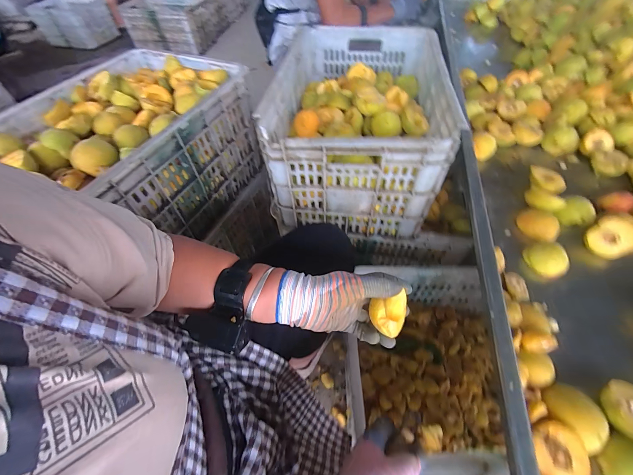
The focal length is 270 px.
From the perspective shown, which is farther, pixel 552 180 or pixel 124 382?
pixel 552 180

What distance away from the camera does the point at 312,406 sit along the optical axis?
1.638 feet

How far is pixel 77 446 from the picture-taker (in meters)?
0.14

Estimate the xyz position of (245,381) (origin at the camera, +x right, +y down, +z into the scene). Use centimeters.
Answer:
(-9.2, 18.7, 35.4)

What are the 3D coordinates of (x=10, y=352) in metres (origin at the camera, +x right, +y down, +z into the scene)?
(-0.151, 0.057, 0.134)

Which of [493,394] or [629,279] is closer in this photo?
[629,279]

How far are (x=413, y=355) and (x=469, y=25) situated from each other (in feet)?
4.84

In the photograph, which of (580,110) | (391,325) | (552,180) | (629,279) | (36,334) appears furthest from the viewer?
(580,110)

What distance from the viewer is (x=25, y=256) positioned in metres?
0.15

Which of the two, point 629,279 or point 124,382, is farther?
point 629,279

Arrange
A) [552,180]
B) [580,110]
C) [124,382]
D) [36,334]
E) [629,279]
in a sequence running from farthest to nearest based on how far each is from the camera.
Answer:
[580,110] → [552,180] → [629,279] → [124,382] → [36,334]

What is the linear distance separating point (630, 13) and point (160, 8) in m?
2.68

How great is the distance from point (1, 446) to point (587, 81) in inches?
47.56

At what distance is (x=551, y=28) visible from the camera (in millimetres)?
915

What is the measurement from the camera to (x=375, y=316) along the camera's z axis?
350 mm

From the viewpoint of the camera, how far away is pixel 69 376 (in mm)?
150

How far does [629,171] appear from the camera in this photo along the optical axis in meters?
0.56

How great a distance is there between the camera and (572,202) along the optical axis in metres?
0.50

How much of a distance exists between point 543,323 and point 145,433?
44.2cm

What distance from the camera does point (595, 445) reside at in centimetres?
29.8

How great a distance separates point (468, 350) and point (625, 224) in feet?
1.35

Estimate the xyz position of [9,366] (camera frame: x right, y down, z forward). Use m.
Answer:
(-0.149, 0.063, 0.132)

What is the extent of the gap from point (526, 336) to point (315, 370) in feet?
1.74
